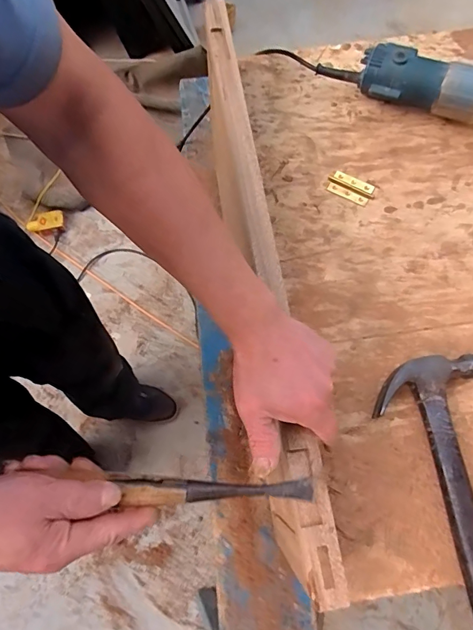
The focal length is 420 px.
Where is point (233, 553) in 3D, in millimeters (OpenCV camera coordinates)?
(-5, 364, 652)

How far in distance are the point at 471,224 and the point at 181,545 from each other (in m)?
1.00

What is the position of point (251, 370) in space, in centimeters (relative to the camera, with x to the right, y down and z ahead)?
(1.3, 4.7, 36.2)

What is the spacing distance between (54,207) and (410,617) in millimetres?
1518

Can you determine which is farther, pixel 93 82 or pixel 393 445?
pixel 393 445

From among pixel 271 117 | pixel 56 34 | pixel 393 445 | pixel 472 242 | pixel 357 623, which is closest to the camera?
pixel 56 34

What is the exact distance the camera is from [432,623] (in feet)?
3.36

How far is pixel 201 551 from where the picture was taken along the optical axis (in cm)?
108.9

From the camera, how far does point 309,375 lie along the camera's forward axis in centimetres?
36.2

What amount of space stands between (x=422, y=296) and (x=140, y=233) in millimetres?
379

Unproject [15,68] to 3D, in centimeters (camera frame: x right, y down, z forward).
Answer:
(-12.7, -14.2, 23.9)

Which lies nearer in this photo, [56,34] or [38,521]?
[56,34]

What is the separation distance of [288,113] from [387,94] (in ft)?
0.48

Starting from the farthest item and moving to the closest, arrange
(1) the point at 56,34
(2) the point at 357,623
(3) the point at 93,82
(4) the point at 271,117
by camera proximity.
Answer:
(2) the point at 357,623
(4) the point at 271,117
(3) the point at 93,82
(1) the point at 56,34

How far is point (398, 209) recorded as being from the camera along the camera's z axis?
58.5cm

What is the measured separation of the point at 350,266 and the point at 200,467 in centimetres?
78.8

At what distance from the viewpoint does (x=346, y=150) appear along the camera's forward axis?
62.5 cm

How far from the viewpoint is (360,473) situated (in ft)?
1.56

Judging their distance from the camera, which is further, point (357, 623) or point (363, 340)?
point (357, 623)

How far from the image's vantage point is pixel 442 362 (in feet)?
1.61

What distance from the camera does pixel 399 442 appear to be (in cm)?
48.7

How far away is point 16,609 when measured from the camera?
1050 mm

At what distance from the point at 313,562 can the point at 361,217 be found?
426mm
